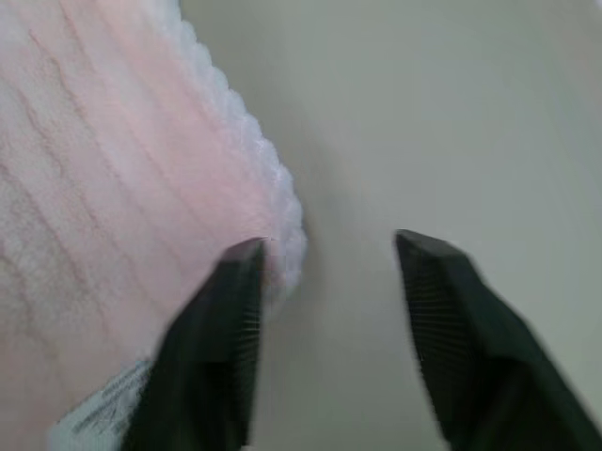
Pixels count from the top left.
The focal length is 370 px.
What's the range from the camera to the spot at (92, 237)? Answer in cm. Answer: The depth is 9.8 centimeters.
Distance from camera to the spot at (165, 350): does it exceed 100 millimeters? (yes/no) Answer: No.
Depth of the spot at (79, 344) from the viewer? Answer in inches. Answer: Around 3.4 inches.
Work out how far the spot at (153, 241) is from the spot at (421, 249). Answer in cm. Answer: Around 6.9 centimeters, point to point.
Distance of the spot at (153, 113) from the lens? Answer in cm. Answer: It's 11.2 centimeters away.
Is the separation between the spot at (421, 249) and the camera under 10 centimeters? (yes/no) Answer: Yes.
